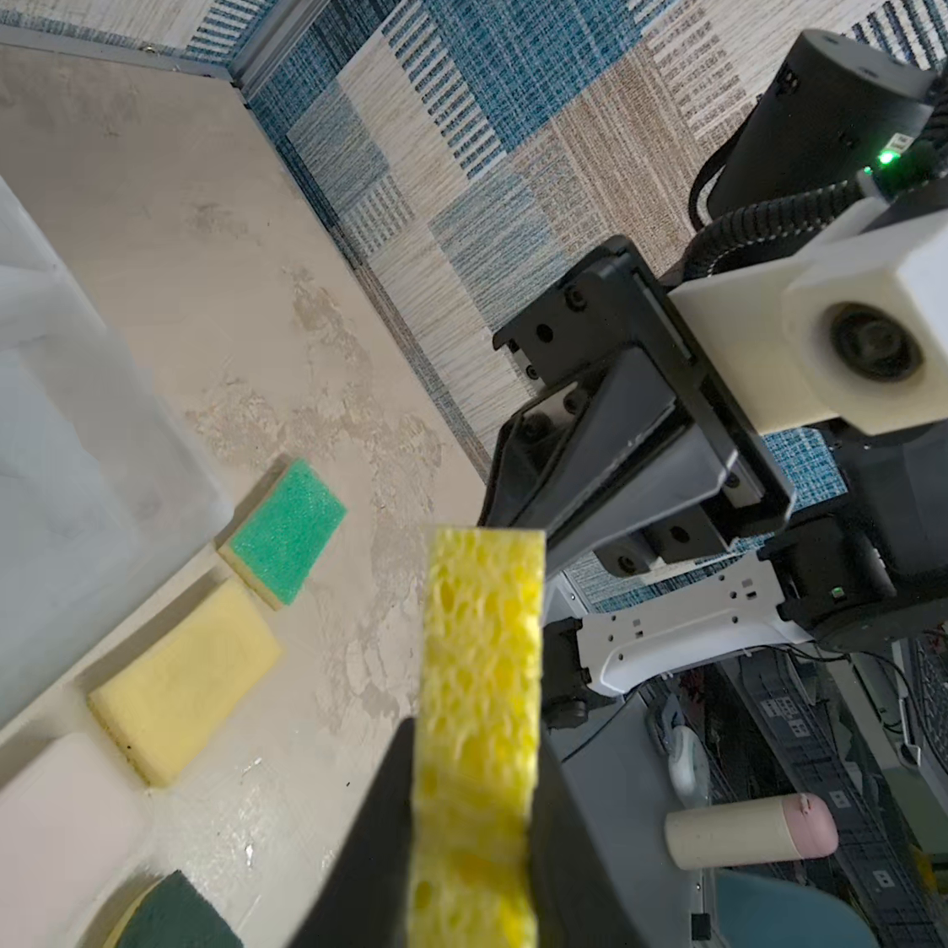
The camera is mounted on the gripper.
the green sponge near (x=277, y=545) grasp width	66mm
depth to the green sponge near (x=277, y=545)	482mm
